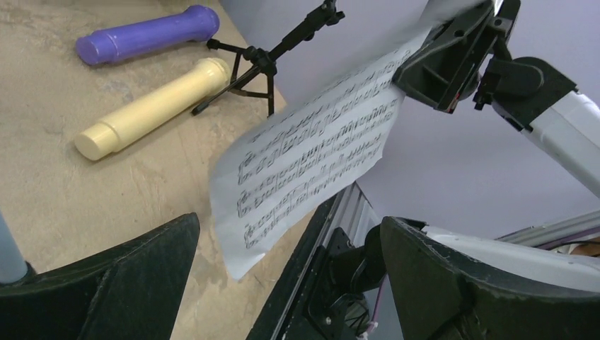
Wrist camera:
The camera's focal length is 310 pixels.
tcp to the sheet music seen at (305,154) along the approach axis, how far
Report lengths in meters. 0.077 m along the approach axis.
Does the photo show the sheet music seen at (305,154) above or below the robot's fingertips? In the photo, the sheet music seen at (305,154) is above the robot's fingertips.
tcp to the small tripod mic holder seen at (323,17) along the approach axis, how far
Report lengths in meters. 0.318 m along the approach axis.
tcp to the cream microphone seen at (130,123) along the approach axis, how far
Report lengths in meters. 0.135 m along the approach axis.
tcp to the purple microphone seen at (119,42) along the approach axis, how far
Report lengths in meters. 0.220 m along the approach axis.
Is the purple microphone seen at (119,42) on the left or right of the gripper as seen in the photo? Left, no doubt.
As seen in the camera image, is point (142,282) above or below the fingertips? In the camera image, point (142,282) is below the fingertips.
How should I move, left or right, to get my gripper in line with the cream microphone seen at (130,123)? Hmm, left.
